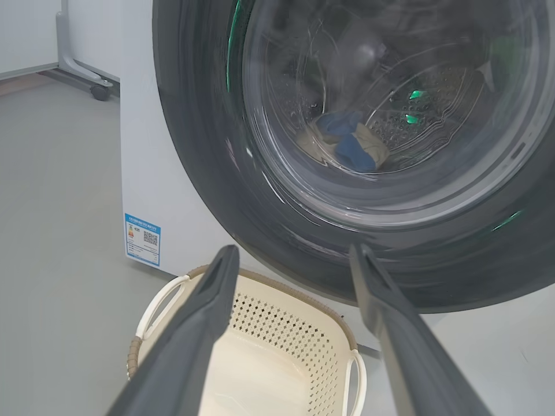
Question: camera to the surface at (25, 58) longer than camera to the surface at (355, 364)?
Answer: Yes.

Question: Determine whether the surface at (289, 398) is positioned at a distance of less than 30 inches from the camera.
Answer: Yes.

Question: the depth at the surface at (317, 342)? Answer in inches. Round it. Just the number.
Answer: 18

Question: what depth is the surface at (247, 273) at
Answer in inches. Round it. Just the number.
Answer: 18

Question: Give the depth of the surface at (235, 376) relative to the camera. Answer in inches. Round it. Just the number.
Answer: 18

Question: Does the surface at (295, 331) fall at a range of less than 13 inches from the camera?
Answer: No.

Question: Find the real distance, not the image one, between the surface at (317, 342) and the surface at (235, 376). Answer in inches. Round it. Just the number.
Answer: 6

